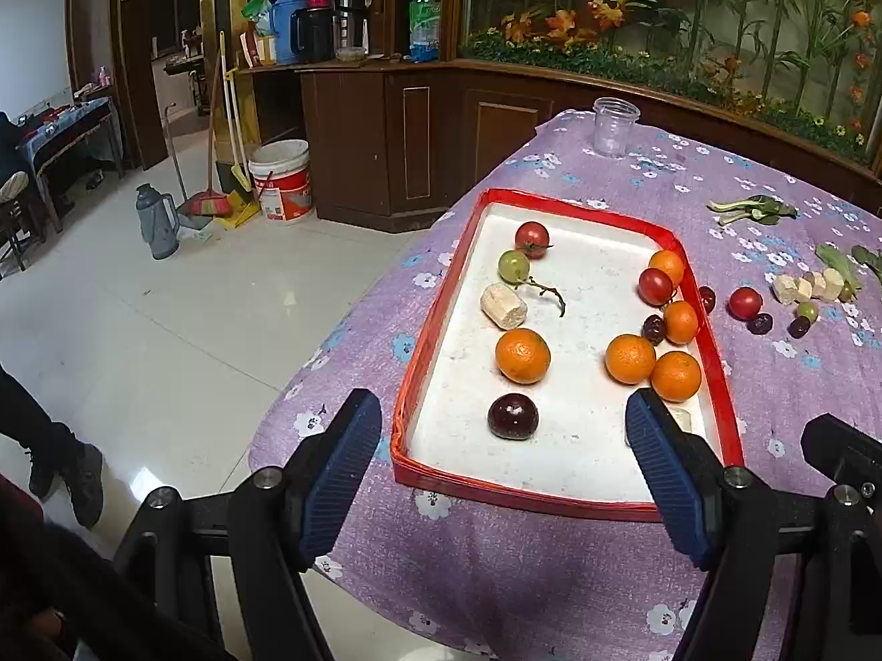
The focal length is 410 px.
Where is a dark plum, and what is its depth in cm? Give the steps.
Position in the image: (513, 417)
Opposite edges: (487, 415), (539, 418)
Size in the image = sqrt((539 - 487)^2 + (418 - 415)^2) = 52 px
Physical size ≈ 2.9 cm
Distance from the camera = focal length * physical size / size in the image = 410 * 2.9 / 52 = 22.9 cm
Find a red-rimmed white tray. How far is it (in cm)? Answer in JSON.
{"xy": [523, 494], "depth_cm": 17.8}
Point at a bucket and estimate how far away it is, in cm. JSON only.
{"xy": [281, 179], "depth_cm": 163.1}
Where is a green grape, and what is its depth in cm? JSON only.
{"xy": [513, 265], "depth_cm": 32.8}
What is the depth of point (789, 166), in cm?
123.8
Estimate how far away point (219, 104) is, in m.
1.575
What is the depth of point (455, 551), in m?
0.177
